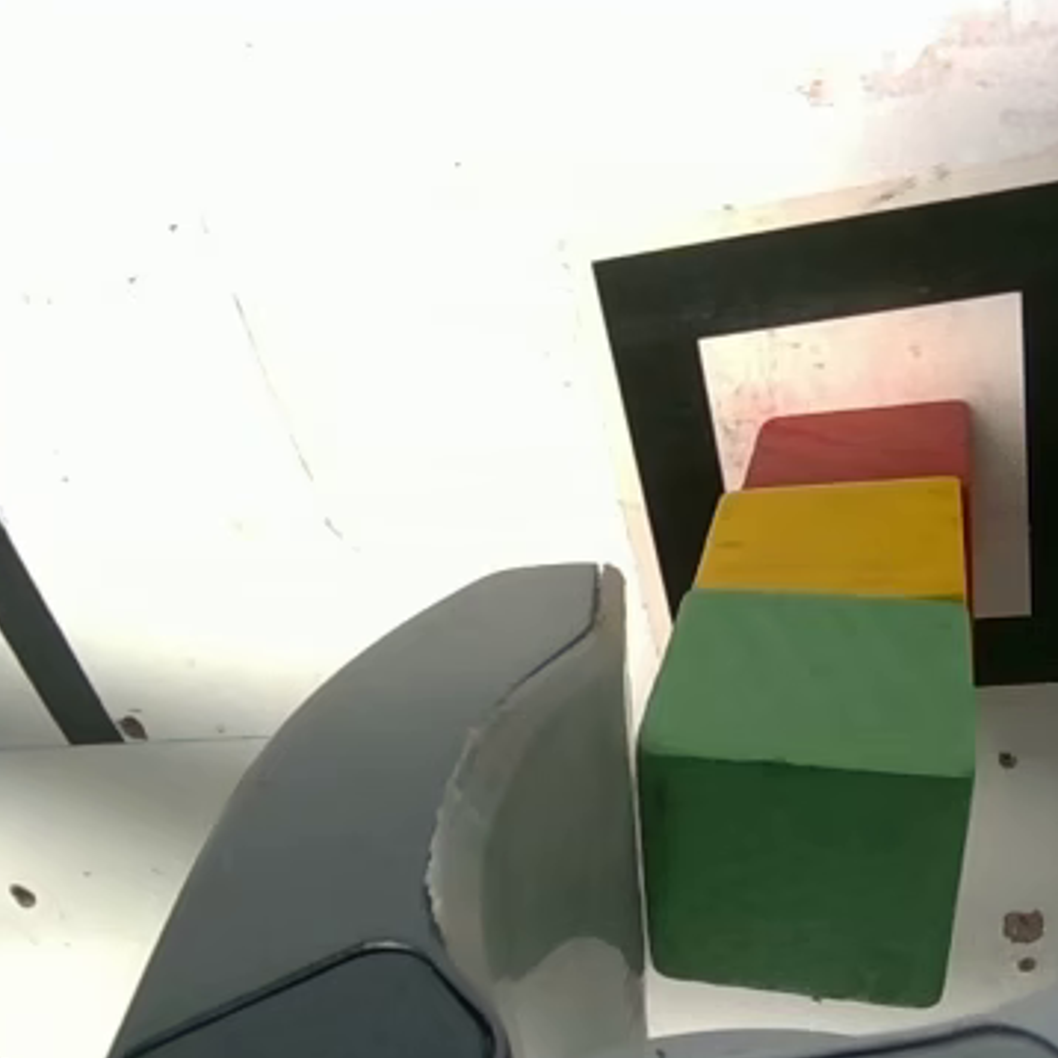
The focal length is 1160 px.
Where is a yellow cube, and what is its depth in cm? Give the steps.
Pixel: (867, 536)
Endpoints: (707, 540), (961, 540)
Span in the image = 961 - 707 = 254 px
Real span ~ 3.9 cm
Distance = focal length * real span / span in the image = 1160 * 3.9 / 254 = 17.8 cm
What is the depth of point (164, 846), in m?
0.357
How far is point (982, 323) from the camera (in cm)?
21.6
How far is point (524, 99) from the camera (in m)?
0.211
